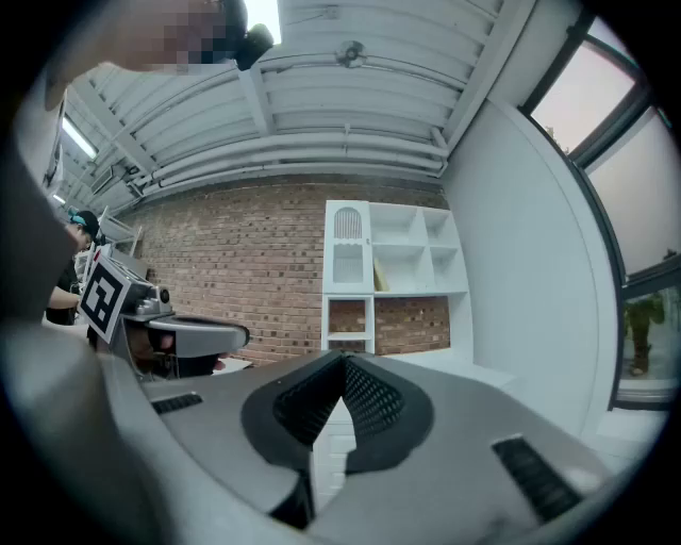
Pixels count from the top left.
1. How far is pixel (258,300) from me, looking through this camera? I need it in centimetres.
About 120.5 centimetres.
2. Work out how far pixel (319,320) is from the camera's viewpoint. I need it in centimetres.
About 119.2 centimetres.
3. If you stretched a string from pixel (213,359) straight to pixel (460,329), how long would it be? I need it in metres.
About 1.391 metres.
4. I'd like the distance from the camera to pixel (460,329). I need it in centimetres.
About 100.6 centimetres.
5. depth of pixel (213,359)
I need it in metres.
About 0.148 metres.
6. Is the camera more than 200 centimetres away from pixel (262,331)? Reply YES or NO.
NO.
